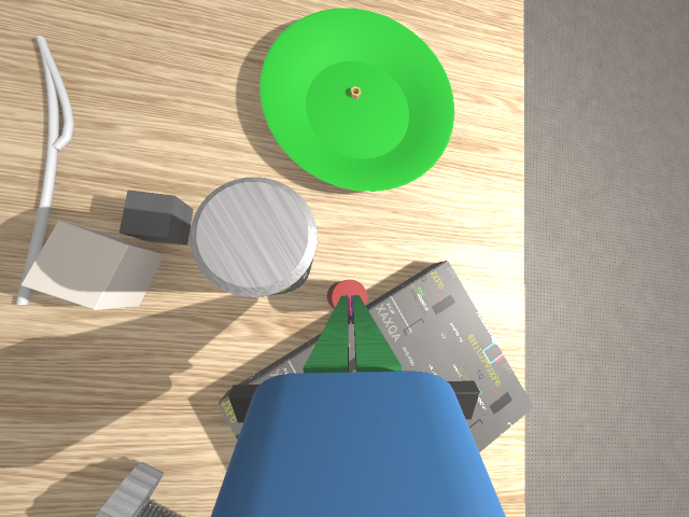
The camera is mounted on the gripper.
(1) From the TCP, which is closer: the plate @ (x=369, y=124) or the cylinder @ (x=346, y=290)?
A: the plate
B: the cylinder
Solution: B
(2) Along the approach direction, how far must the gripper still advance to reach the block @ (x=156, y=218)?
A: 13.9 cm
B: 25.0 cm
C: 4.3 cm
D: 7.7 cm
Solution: C
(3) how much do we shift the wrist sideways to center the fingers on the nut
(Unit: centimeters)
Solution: right 0.7 cm
